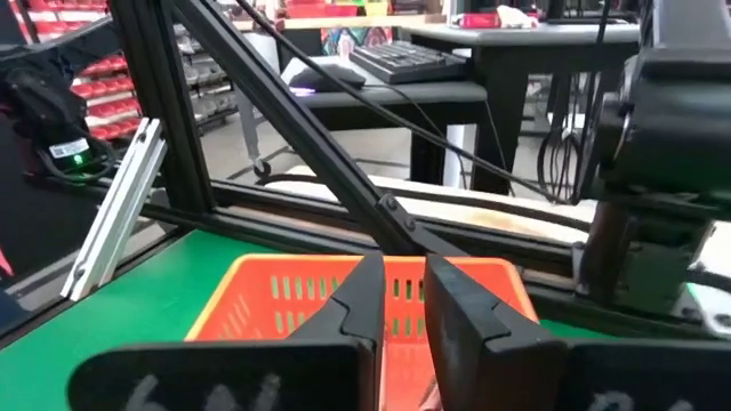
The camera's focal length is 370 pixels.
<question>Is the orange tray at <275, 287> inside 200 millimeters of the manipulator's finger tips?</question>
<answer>yes</answer>
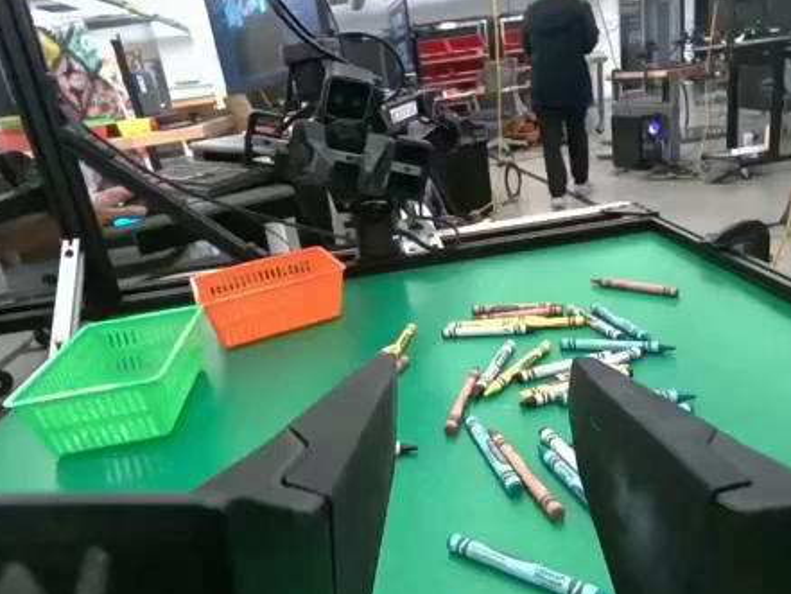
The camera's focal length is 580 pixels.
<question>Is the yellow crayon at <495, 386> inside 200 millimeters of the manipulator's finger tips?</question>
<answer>no</answer>
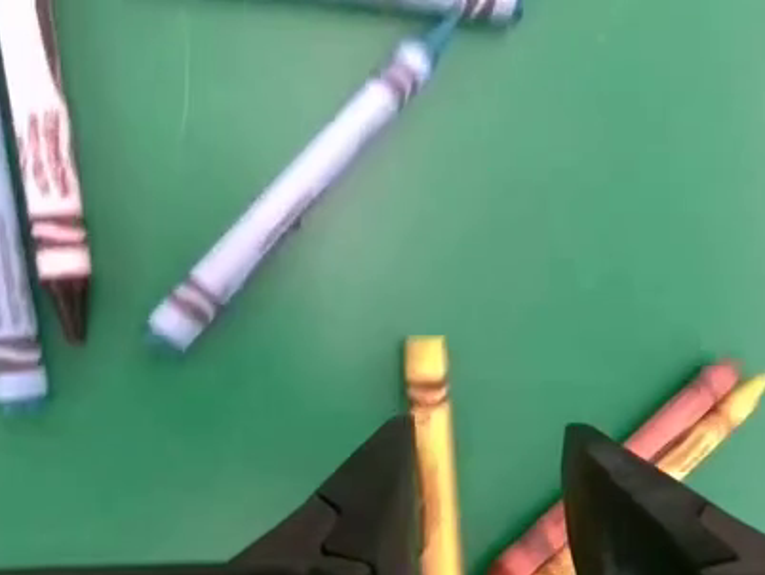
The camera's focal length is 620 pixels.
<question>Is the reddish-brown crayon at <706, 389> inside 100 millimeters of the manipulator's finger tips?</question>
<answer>yes</answer>
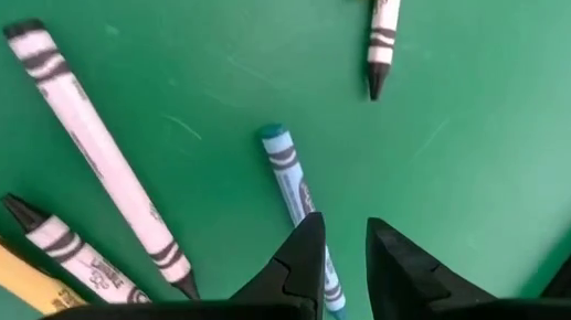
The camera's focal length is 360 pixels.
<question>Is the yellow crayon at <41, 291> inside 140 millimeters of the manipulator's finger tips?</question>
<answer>yes</answer>
